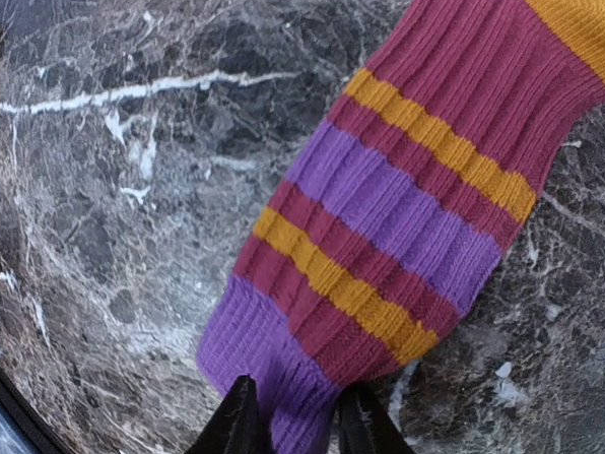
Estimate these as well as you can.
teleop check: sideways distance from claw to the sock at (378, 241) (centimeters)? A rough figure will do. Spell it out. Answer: right: two centimetres
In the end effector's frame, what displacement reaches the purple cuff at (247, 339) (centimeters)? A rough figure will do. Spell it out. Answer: left: two centimetres, then up: zero centimetres, then forward: two centimetres
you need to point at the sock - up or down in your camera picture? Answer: up
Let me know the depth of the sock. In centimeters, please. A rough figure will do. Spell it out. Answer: nine centimetres
